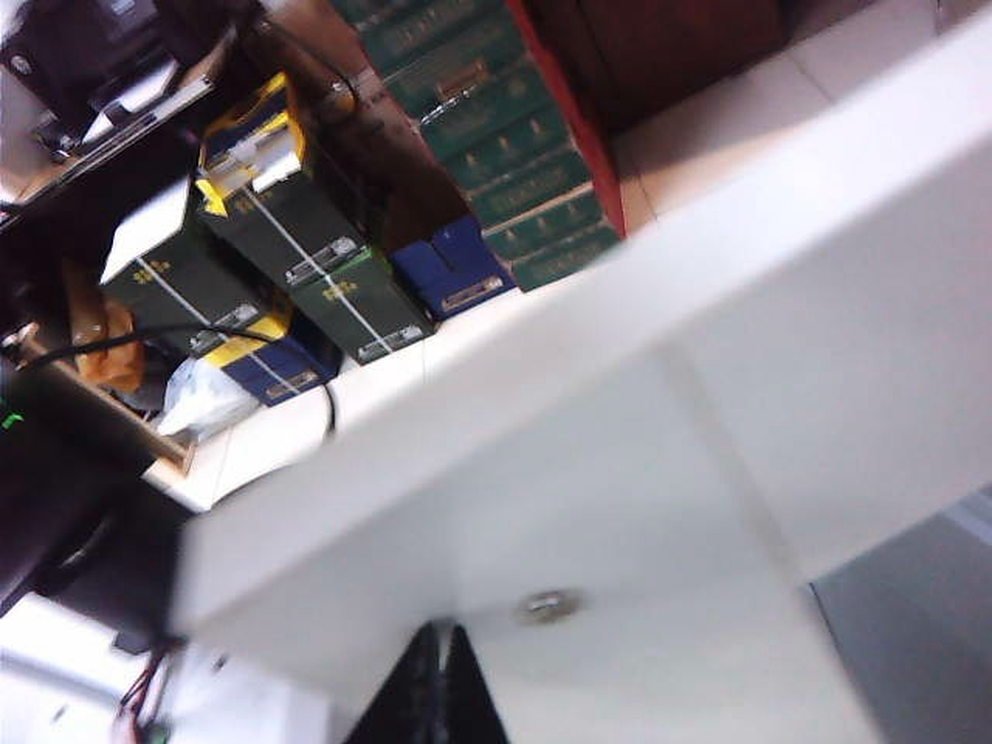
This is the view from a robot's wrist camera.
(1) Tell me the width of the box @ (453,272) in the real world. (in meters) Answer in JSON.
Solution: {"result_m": 0.17}
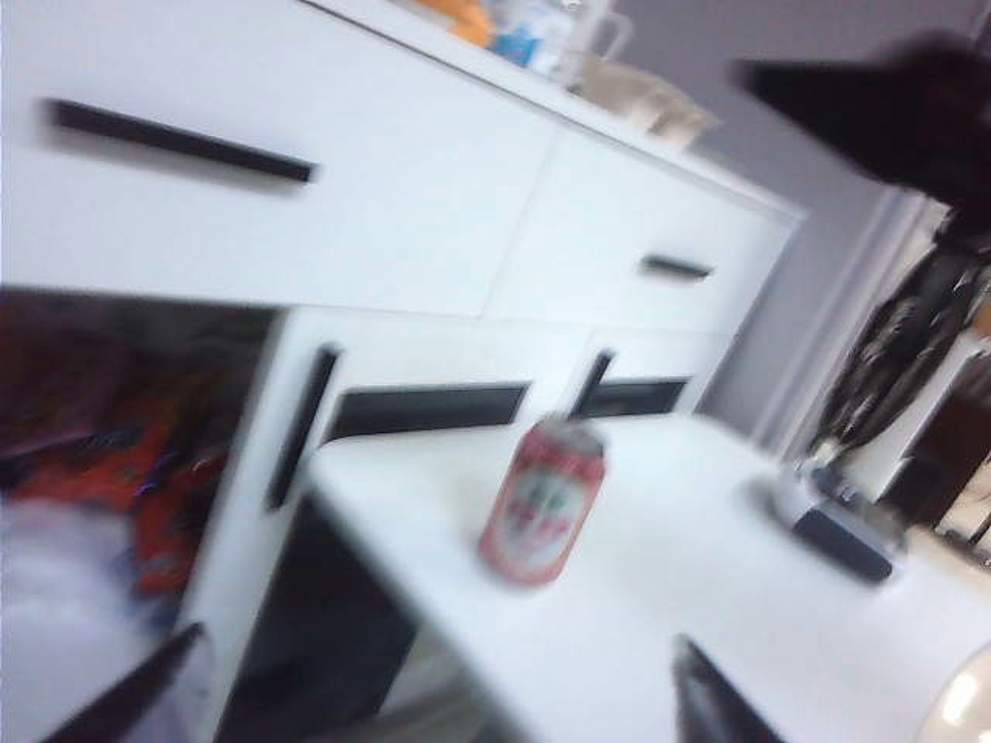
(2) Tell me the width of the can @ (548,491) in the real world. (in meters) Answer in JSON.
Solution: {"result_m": 0.06}
